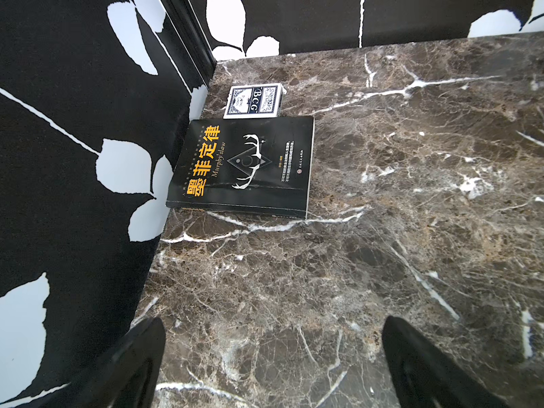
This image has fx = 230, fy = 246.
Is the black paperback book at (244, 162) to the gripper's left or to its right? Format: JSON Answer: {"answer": "left"}
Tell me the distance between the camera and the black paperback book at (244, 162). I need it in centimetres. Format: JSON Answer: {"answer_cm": 33.6}
